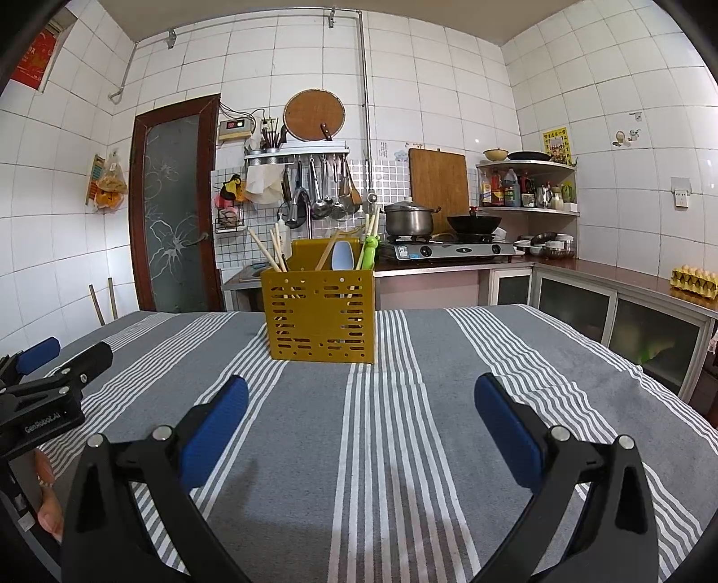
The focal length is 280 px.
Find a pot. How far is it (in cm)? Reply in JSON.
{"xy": [407, 219], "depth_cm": 128.3}
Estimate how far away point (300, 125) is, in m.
1.391
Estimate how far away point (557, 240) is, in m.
1.481
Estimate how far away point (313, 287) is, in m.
0.355
